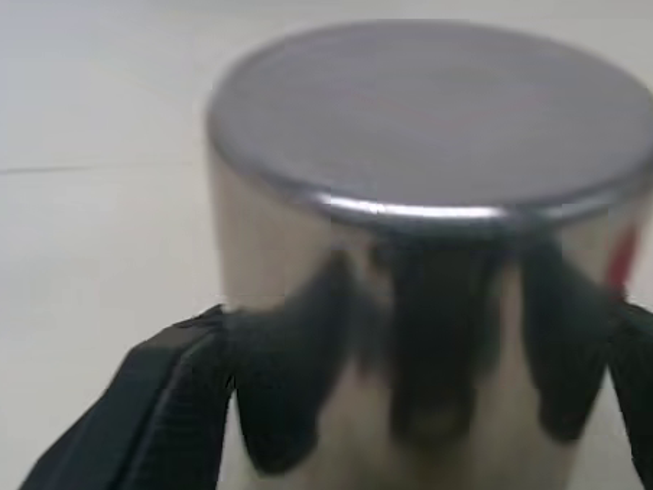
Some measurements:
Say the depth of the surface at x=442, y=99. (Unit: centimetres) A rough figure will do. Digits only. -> 8
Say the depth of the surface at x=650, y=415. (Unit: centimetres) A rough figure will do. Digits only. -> 7
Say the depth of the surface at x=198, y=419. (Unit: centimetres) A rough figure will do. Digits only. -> 7
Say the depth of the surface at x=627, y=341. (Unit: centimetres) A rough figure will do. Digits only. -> 8
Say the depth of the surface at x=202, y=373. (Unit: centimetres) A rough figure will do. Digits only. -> 7
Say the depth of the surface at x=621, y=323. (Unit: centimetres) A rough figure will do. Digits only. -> 8
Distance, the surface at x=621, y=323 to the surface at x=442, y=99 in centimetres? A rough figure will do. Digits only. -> 4
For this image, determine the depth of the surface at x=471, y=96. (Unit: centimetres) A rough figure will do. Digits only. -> 8
